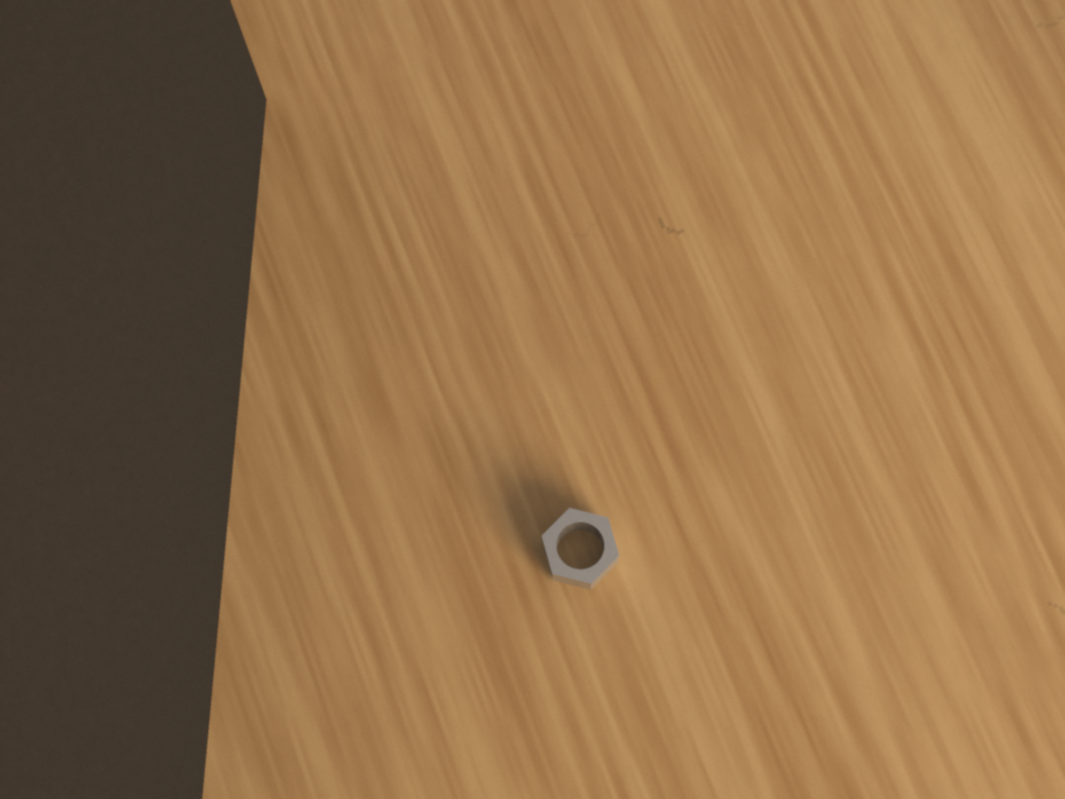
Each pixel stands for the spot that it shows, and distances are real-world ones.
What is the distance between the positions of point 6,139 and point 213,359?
0.387ft

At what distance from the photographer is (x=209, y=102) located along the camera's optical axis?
304 mm

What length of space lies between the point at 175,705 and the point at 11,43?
0.132 metres

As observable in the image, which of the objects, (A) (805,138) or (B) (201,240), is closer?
(B) (201,240)

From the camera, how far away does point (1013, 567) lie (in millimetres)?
328

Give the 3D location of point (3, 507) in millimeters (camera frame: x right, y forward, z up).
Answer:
(-61, 203, -12)

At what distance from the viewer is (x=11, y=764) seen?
209 millimetres

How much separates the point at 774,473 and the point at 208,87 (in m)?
0.127

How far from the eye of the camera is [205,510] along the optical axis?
0.313 m

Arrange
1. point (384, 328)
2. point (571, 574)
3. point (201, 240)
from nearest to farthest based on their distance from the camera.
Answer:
point (201, 240), point (571, 574), point (384, 328)

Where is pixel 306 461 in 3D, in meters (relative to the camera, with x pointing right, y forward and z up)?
(-0.043, 0.336, -0.012)

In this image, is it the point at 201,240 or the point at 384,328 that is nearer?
the point at 201,240

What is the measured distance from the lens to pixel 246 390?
0.341 meters

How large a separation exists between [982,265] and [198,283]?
0.153m

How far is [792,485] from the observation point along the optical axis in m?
0.333

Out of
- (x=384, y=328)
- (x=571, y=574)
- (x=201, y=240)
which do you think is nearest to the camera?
(x=201, y=240)

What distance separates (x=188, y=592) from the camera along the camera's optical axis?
30.2 centimetres

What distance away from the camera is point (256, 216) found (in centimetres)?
35.1

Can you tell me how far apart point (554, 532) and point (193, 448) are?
2.69 inches

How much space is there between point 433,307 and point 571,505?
4.8 centimetres

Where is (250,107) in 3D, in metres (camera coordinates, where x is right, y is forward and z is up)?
(-0.055, 0.342, 0.057)

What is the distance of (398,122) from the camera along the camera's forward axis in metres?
0.356
